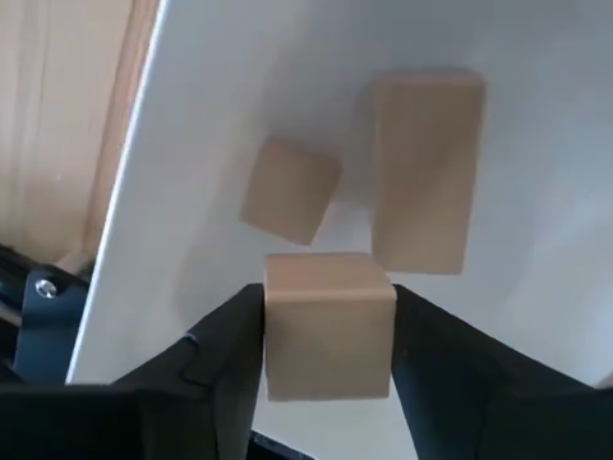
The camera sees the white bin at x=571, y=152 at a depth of 14.6 centimetres.
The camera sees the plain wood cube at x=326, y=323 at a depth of 9.3 centimetres.
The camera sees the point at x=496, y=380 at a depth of 6.2 centimetres.
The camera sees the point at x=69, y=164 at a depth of 17.8 centimetres.
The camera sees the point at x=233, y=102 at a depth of 15.5 centimetres.
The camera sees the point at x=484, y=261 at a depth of 17.0 centimetres.
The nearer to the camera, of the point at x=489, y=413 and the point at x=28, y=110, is the point at x=489, y=413.
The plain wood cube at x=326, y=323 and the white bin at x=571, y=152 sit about 11.3 centimetres from each other.
